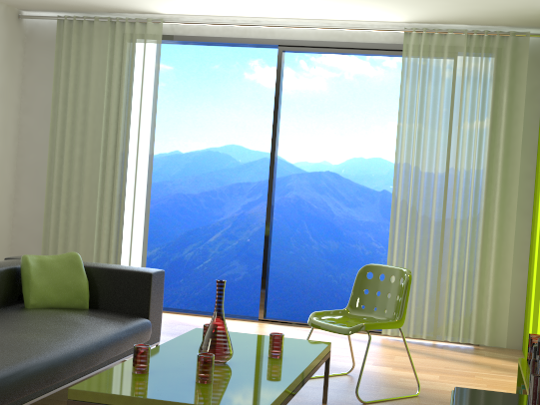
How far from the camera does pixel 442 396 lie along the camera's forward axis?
17.7ft

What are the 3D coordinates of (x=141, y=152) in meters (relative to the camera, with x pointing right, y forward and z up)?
(-1.14, 7.84, 0.45)

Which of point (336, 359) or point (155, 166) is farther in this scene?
point (155, 166)

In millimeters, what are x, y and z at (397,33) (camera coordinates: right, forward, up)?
(1084, 7475, 1435)

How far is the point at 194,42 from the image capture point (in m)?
7.92

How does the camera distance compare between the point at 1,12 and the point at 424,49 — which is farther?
the point at 1,12

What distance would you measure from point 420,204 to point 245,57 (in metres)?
7.16

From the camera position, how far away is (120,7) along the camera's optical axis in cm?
762

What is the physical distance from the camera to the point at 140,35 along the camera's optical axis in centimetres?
787

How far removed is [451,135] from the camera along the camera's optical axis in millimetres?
7252

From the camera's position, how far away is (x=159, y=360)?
4.23 metres

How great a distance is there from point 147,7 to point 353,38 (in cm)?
178

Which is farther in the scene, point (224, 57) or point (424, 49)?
point (224, 57)

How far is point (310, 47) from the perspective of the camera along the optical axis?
7675 millimetres

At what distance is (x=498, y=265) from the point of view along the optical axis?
717cm

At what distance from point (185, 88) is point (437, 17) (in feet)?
23.8

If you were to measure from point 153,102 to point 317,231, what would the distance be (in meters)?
6.45

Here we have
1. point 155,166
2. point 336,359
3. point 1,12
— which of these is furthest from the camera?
point 155,166

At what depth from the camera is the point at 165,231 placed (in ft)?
45.1

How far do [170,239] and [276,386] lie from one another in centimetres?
1004

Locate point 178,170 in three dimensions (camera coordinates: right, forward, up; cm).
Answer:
(-142, 1376, 50)

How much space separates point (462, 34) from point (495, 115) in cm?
72

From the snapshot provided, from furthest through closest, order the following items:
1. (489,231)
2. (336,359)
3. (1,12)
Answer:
(1,12), (489,231), (336,359)
